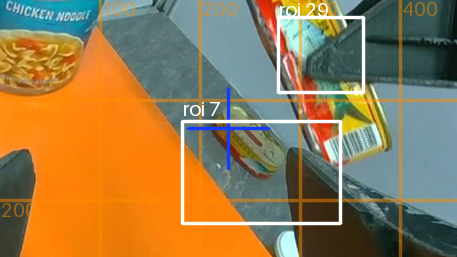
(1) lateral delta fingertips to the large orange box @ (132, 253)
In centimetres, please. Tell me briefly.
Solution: Best guess: 1.4 centimeters left.
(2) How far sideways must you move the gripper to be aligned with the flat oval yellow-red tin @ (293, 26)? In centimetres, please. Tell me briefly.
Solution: Should be 8.1 centimeters right.
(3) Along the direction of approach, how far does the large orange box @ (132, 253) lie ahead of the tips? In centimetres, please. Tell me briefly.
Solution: 1.8 centimeters.
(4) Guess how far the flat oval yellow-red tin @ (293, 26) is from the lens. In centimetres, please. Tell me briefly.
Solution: Around 28.4 centimeters.
